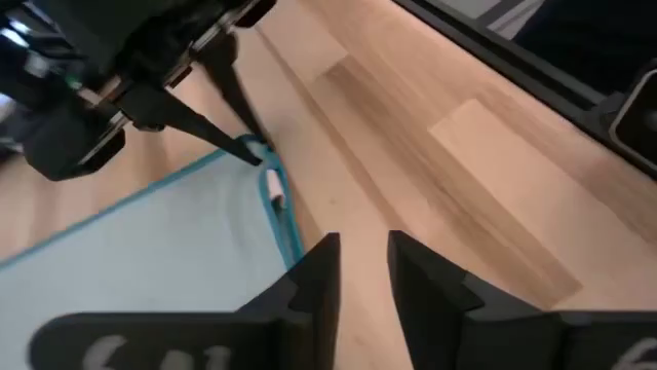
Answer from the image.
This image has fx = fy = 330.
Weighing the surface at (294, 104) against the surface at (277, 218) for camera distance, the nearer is the surface at (277, 218).
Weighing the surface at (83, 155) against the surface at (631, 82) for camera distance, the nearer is the surface at (631, 82).
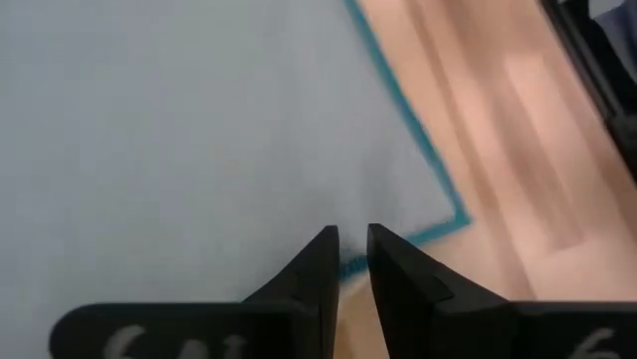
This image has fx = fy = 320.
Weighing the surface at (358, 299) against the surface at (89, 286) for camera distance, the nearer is the surface at (89, 286).
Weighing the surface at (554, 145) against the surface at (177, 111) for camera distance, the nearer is the surface at (177, 111).
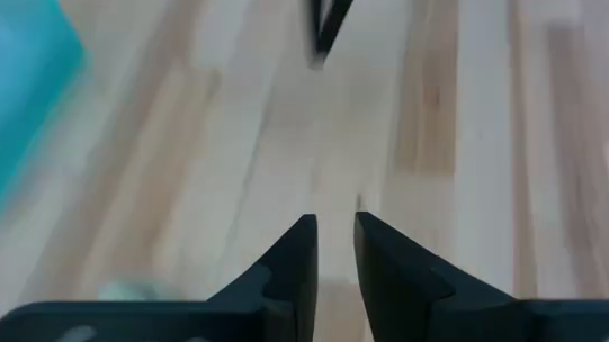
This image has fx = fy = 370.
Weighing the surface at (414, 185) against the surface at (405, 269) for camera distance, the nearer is the surface at (405, 269).
